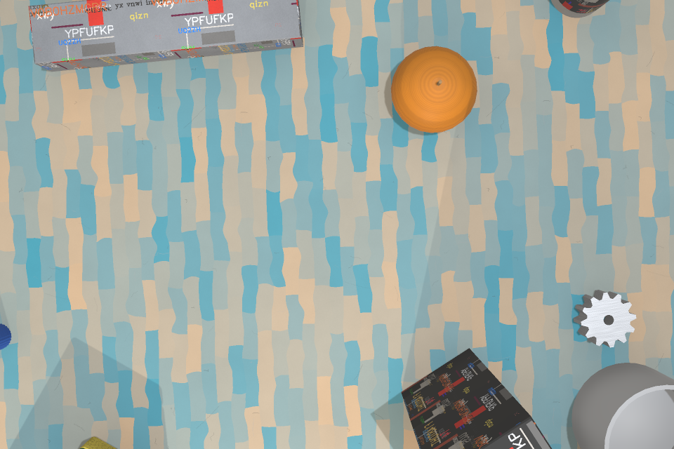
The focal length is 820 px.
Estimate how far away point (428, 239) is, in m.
0.63
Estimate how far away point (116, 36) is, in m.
0.59
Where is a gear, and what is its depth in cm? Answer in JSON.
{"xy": [611, 322], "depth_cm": 61.3}
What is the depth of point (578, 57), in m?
0.62
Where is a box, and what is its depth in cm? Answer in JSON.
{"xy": [158, 30], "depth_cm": 58.9}
